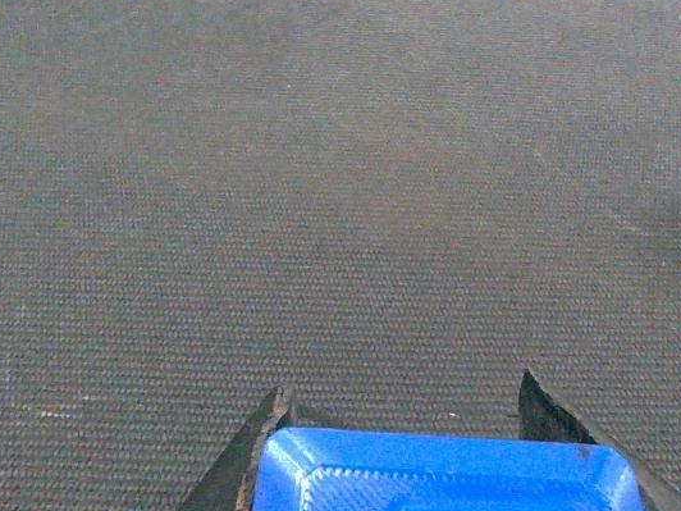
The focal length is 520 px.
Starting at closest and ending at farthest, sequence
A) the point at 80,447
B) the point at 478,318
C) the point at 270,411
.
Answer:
1. the point at 270,411
2. the point at 80,447
3. the point at 478,318

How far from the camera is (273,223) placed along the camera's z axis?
0.17m

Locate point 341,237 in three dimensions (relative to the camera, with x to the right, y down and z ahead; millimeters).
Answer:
(0, -6, 168)

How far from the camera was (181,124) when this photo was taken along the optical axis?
0.665ft

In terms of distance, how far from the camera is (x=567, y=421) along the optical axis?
0.08 meters

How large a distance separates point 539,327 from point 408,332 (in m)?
0.04

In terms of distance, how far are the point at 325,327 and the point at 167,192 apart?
7.6 centimetres

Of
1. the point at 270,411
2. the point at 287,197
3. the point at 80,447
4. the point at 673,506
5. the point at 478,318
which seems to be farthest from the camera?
the point at 287,197

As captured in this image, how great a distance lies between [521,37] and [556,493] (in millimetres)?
231

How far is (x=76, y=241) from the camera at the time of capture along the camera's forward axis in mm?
168

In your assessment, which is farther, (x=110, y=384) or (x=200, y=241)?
(x=200, y=241)

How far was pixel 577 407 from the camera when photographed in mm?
131

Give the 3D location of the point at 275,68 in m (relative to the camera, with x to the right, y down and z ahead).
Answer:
(-0.027, -0.079, 0.225)

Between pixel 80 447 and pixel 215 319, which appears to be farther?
pixel 215 319

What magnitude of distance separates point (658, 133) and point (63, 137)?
226mm

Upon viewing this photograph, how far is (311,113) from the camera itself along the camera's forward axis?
20.7cm

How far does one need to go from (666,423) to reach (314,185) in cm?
12.8

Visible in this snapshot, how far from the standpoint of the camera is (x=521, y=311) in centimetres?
15.0

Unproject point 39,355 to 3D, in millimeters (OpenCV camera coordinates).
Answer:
(-83, 28, 144)

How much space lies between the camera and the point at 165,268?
0.16 m

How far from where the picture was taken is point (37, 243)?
0.17 metres

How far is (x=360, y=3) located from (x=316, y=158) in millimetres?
113

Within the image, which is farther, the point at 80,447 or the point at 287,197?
the point at 287,197
